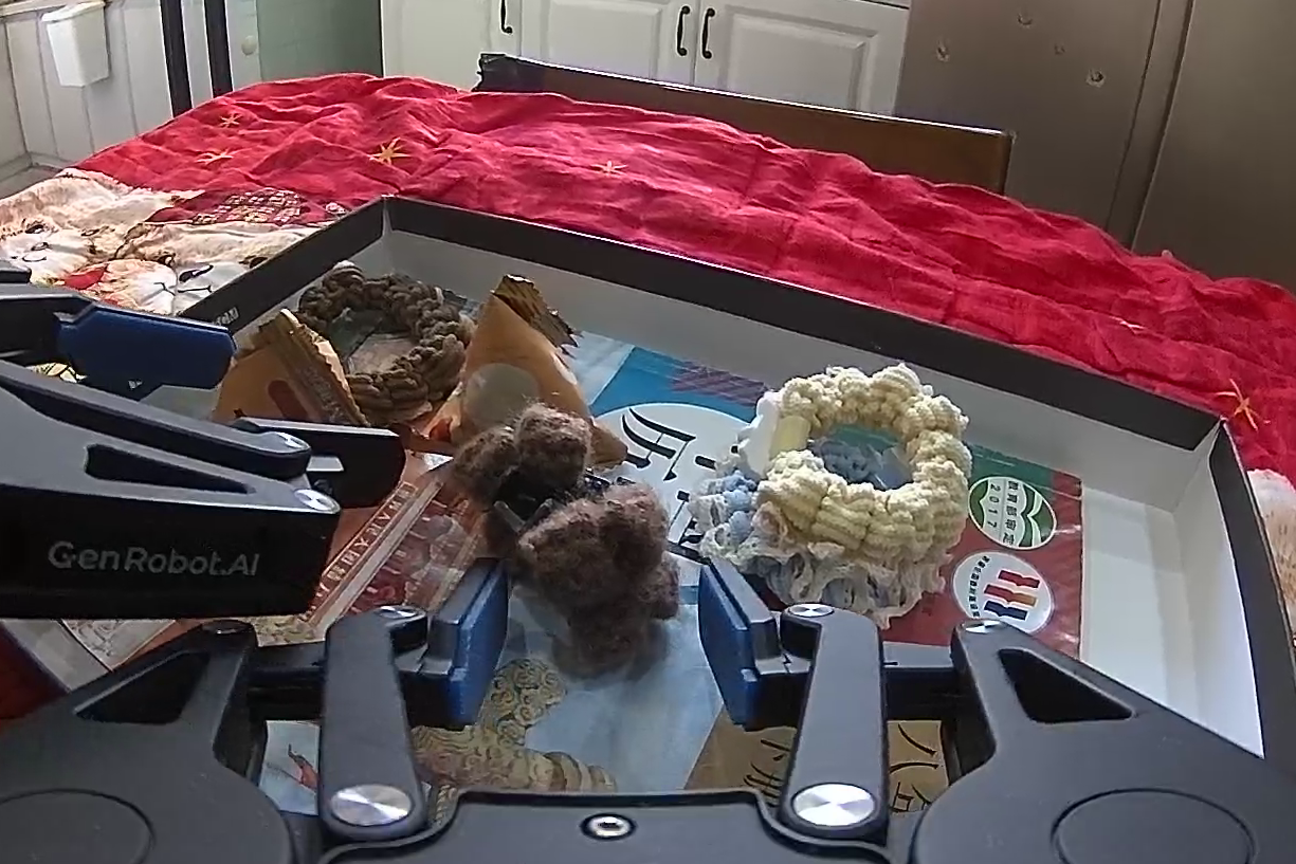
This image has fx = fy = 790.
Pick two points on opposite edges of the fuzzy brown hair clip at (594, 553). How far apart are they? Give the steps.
True size ~ 5.9 cm
Edge pixels: (515, 421), (650, 646)
Size in pixels = sqrt((650 - 515)**2 + (646 - 421)**2) = 262 px
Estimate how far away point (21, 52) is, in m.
2.46
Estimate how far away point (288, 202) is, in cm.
39.2
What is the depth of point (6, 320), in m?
0.15
